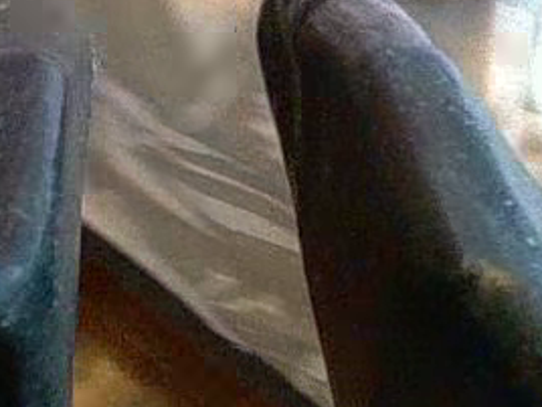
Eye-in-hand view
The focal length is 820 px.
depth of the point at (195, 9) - 248 mm
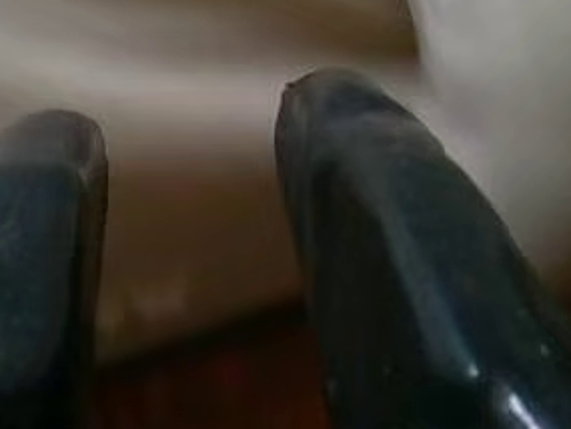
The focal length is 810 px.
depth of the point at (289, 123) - 111 mm
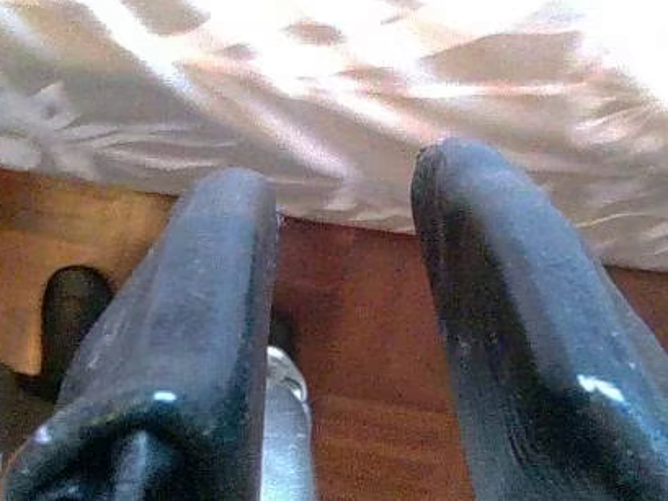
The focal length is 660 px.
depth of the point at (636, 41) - 267 mm
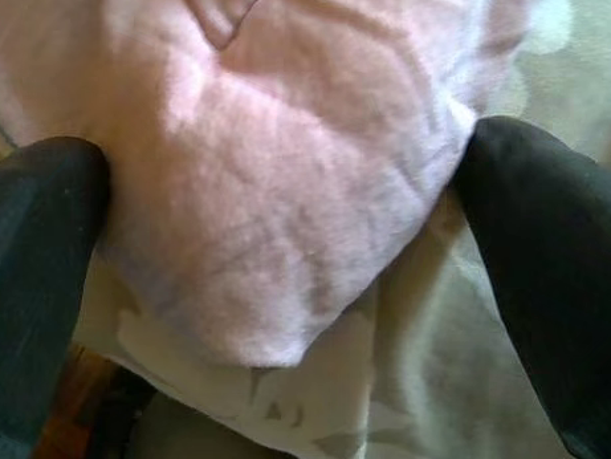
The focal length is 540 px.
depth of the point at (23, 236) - 63 mm
